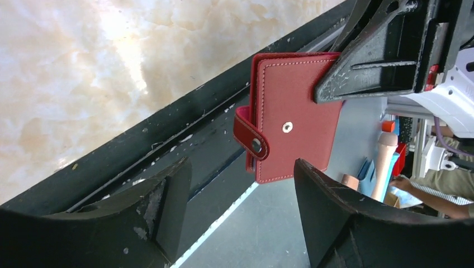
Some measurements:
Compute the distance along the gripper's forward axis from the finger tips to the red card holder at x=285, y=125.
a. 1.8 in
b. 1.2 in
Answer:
a.
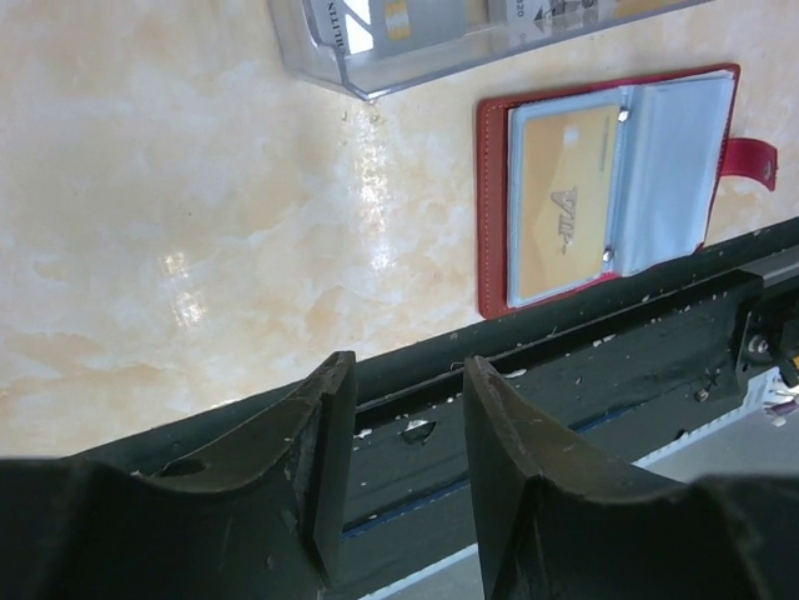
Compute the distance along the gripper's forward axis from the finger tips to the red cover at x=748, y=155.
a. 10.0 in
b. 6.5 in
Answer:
b.
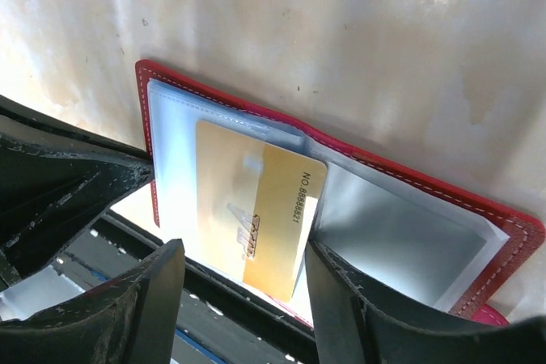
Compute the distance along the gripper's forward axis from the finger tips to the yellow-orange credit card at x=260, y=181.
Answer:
0.5 in
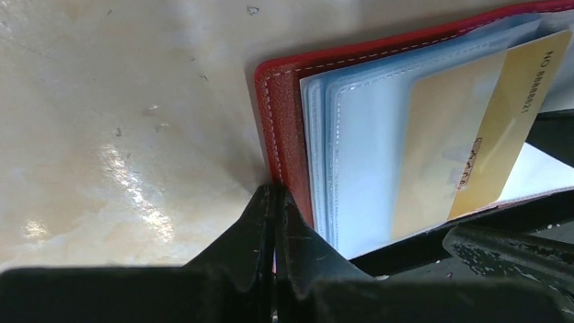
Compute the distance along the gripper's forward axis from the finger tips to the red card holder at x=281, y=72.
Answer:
0.2 in
